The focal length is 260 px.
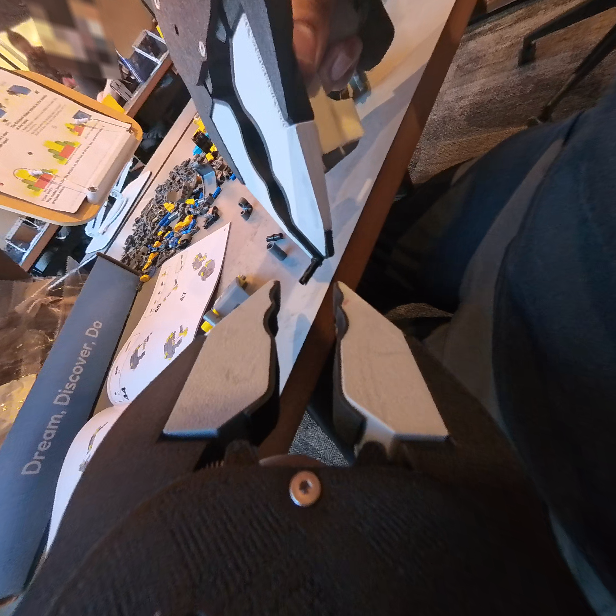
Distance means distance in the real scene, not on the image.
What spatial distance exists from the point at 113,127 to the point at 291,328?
2.289ft

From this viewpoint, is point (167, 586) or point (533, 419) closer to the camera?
point (167, 586)

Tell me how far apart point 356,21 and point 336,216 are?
0.105m

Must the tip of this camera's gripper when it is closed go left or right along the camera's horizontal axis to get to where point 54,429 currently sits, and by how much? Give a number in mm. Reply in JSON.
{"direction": "left", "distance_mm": 240}

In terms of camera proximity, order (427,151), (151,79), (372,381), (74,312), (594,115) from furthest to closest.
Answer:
(151,79) → (427,151) → (74,312) → (594,115) → (372,381)

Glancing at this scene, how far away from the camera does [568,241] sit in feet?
0.371

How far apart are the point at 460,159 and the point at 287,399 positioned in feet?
3.778

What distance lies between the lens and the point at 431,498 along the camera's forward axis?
0.048m

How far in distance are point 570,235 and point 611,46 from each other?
3.678 feet

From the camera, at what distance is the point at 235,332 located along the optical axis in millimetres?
95

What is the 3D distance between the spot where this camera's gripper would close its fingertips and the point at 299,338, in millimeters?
37

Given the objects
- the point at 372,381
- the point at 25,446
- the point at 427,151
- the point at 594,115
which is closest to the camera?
the point at 372,381

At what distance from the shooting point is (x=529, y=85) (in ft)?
2.996

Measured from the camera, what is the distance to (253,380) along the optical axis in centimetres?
7.6

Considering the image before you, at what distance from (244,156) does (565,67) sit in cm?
135.3

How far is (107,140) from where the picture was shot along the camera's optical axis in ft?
1.777

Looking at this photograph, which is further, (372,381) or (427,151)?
(427,151)

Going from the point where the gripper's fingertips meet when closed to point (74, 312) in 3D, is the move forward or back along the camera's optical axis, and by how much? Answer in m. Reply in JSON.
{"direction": "forward", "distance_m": 0.128}

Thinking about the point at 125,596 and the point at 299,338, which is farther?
the point at 299,338

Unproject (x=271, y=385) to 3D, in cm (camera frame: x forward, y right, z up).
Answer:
(7.5, -1.1, -2.3)

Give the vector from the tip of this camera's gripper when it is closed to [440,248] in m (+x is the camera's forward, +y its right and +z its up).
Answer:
(0.131, 0.145, 0.051)

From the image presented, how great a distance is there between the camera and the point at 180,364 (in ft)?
0.268

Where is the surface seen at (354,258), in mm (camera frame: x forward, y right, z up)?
(183, 33, 35)

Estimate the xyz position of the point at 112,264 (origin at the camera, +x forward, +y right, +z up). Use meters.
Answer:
(0.332, -0.250, 0.056)

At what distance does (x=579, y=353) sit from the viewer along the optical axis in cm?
10.1

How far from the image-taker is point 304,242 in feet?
0.502

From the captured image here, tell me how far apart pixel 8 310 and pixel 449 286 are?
54.2cm
